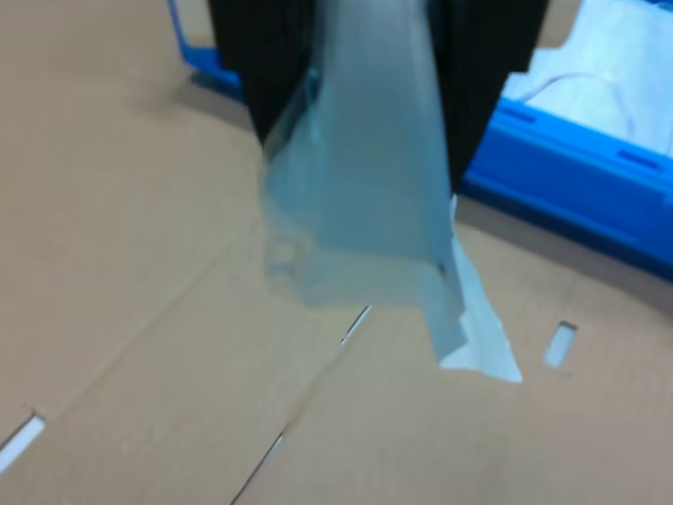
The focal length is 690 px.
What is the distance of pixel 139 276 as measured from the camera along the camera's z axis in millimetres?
313

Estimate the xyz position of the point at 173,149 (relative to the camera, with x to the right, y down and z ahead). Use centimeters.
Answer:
(-8.8, -5.6, 37.6)

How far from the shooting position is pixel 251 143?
0.386 metres

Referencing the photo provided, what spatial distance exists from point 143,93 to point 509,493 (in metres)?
0.294

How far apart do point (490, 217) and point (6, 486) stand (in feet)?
0.822

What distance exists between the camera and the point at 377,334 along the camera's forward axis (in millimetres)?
304

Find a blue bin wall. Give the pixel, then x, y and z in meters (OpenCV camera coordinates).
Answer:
(582,187), at (0.116, -0.030, 0.327)

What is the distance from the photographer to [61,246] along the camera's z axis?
12.63 inches

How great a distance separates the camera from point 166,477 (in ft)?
0.823

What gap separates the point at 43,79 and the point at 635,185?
12.88 inches

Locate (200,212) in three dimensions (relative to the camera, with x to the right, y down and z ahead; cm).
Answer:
(-6.8, -2.0, 34.5)

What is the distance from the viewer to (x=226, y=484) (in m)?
0.251

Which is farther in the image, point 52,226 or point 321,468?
point 52,226

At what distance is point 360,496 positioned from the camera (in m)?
0.253

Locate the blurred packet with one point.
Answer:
(363, 193)

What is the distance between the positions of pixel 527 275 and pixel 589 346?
45 mm

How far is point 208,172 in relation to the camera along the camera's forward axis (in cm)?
36.7

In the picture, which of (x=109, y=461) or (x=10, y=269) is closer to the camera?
(x=109, y=461)

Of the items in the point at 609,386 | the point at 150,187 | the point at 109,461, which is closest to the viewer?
the point at 109,461
